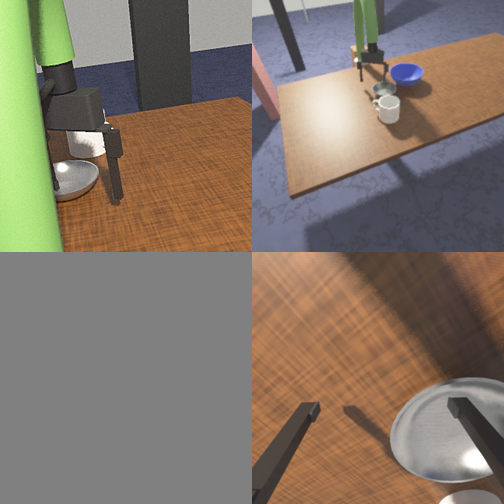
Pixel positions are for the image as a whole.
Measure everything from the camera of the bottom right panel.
Q: how far are the fingertips from the bowl? Use a full sentence. The bowl is located 9.2 centimetres from the end effector's fingertips.
